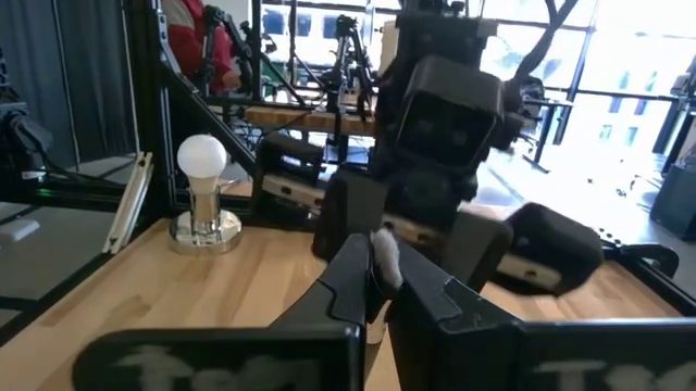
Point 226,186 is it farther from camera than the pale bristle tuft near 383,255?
yes

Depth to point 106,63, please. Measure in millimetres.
2832mm

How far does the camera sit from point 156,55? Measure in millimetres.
470mm

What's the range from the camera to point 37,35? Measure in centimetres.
223.9cm

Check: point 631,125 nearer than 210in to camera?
yes

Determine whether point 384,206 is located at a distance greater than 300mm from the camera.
no

